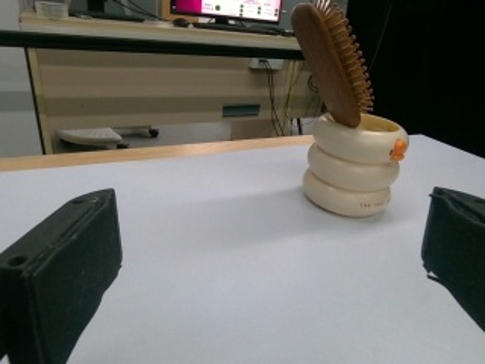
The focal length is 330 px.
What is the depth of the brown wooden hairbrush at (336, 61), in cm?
30.5
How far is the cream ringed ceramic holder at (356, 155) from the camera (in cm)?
34.8
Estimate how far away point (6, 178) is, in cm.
37.4
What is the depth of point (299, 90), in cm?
179.7
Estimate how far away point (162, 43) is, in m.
1.077
